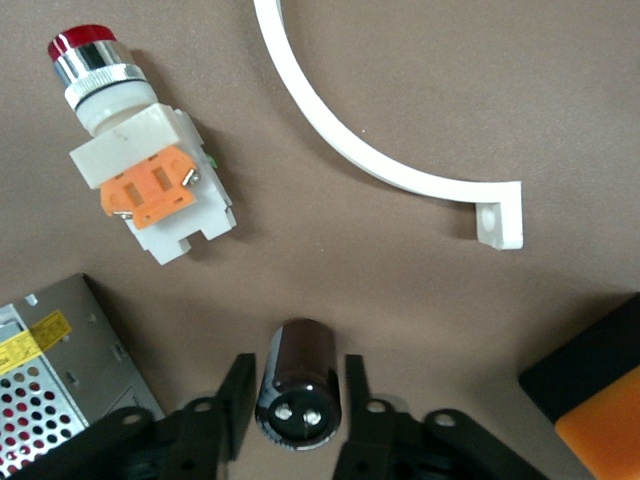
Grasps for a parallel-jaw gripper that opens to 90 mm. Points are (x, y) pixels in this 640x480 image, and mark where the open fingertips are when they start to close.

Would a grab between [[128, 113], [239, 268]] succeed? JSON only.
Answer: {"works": false, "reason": "finger_hits_object"}

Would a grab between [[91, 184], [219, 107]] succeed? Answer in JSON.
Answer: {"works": true}

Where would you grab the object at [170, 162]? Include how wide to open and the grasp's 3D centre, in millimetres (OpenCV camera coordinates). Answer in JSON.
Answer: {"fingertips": [[87, 211], [229, 91]], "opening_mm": 75, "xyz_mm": [-65, -35, 150]}

